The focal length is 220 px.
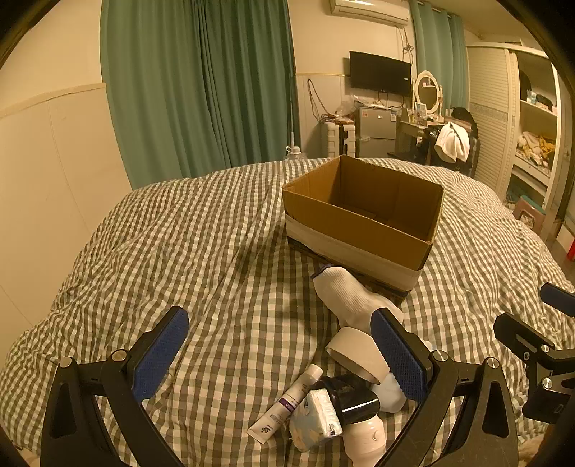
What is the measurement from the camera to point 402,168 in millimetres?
583

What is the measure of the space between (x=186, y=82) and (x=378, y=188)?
1.838 meters

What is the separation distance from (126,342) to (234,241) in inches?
10.62

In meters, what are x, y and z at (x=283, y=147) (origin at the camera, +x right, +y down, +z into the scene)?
(0.049, -1.104, 2.292)

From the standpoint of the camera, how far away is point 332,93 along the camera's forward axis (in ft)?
6.049

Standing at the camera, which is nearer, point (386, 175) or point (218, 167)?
point (386, 175)

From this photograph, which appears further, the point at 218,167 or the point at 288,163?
the point at 218,167

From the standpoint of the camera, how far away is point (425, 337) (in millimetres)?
228

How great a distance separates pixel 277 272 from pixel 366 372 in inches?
7.68

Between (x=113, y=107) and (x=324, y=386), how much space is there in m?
1.193

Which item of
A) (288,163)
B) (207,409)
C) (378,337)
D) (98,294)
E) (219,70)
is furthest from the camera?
(219,70)

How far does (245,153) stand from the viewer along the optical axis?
2318 millimetres

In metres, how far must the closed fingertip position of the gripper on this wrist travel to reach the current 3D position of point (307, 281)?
0.188

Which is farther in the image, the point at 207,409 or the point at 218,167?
the point at 218,167

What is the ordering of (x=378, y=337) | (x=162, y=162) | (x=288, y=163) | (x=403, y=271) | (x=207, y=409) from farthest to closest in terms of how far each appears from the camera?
(x=162, y=162)
(x=288, y=163)
(x=403, y=271)
(x=207, y=409)
(x=378, y=337)

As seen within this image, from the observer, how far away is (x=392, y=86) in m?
1.676

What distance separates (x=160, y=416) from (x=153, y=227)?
0.383 meters

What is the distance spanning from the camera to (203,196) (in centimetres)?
53.8

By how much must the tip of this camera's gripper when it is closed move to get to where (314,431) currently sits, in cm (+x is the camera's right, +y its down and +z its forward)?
(3.2, 12.8, 1.2)

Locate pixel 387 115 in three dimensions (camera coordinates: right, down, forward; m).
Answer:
(1.032, -1.245, 1.658)

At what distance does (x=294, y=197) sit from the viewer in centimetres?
29.9

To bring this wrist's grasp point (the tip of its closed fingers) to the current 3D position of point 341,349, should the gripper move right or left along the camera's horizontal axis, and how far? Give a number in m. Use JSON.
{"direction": "right", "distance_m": 0.062}

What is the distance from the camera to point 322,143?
2064 millimetres

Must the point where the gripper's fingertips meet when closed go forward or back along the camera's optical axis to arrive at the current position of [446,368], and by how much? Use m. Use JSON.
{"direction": "back", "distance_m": 0.078}

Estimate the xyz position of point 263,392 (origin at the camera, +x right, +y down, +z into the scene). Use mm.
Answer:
(-16, 156, 199)

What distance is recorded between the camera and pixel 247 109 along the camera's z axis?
6.513ft

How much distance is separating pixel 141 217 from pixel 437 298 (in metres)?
0.652
